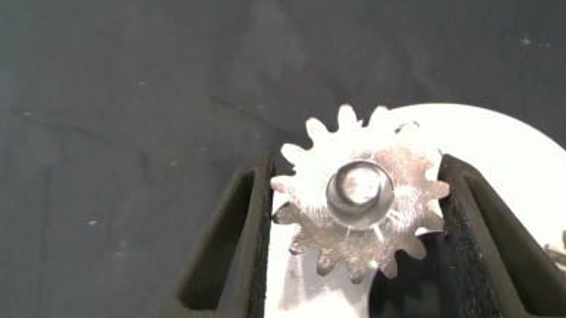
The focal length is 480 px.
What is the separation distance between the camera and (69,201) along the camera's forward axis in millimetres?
168

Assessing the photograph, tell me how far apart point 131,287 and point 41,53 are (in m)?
0.086

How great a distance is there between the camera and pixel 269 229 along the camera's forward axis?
0.349ft

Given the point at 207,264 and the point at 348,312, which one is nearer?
the point at 207,264

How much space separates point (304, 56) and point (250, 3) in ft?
0.086

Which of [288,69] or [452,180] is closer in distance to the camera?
[452,180]

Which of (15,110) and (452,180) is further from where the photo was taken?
(15,110)

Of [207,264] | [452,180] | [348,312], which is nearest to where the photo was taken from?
[207,264]

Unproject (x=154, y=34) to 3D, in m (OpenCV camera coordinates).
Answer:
(-0.044, -0.043, 0.169)

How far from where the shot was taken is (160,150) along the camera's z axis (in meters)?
0.169

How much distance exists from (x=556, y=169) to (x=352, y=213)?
0.092 meters

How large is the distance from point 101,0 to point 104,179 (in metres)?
0.061

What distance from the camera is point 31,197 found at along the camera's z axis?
16.8cm

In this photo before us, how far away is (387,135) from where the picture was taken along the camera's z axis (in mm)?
109

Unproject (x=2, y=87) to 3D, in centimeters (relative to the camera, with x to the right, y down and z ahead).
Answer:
(-9.5, -2.4, 16.9)

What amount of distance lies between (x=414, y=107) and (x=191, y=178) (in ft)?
0.266

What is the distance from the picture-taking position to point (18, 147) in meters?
0.169

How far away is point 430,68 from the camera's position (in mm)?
170

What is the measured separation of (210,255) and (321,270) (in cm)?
3.3

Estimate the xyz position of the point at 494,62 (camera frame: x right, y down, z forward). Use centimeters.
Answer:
(7.7, -3.5, 17.0)

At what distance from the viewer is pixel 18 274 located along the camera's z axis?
16.8 centimetres

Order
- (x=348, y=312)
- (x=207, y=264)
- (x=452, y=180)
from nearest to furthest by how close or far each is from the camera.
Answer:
(x=207, y=264), (x=452, y=180), (x=348, y=312)

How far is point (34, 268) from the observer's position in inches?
6.62
